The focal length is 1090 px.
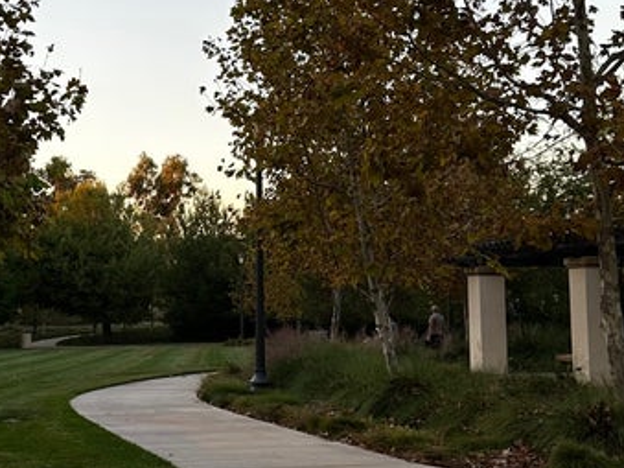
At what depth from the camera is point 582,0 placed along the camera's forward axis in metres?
12.4

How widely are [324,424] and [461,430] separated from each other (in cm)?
188

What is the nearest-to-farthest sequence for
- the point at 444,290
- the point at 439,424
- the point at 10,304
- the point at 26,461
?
the point at 26,461 → the point at 439,424 → the point at 444,290 → the point at 10,304

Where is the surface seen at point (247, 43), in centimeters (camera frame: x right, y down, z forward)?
(-103, -306, 1757)

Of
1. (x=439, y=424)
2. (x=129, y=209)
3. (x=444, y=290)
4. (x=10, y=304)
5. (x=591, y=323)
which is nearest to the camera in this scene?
(x=439, y=424)

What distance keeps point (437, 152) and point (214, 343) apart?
43554mm

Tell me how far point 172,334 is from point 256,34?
42.8m

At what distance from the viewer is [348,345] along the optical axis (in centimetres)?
2144

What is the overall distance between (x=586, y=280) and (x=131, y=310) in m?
39.8

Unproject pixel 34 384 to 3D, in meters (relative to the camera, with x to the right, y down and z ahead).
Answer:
(-6.60, 3.58, 25.49)

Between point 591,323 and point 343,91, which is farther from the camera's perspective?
point 591,323

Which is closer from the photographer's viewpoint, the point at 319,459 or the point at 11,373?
the point at 319,459

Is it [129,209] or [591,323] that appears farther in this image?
[129,209]

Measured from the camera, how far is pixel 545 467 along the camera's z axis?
10.9 m

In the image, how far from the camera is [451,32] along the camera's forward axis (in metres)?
12.1

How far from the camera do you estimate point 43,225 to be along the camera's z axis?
11.4 m

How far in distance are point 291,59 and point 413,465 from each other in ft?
24.6

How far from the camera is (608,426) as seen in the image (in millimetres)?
11551

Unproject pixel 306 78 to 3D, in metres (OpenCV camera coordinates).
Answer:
(-0.09, -2.39, 16.91)

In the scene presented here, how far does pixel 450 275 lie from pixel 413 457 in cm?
1033

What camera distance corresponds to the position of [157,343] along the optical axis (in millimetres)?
56527

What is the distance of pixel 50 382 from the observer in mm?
26076

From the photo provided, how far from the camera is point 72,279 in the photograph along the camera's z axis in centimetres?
5514
